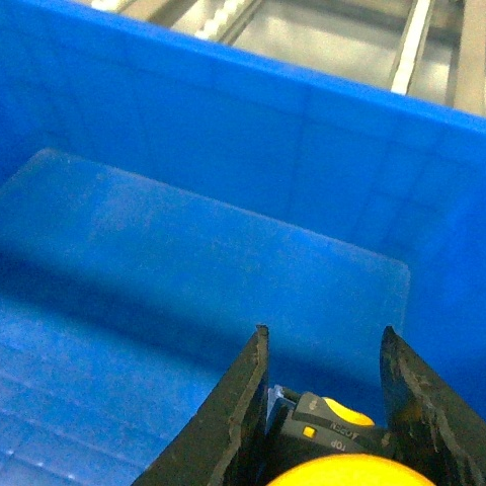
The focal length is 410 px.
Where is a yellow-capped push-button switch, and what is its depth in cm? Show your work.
Location: (353, 417)
Endpoints: (327, 404), (371, 426)
Apparent span = √((371 - 327)² + (426 - 404)²) = 49 px
True span ≈ 1.1 cm
Distance = focal length × true span / apparent span = 410 × 1.1 / 49 = 9.2 cm
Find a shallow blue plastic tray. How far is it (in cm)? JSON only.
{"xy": [322, 208], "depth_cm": 35.5}
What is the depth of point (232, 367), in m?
0.083
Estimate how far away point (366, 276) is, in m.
0.369
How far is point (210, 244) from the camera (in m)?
0.376
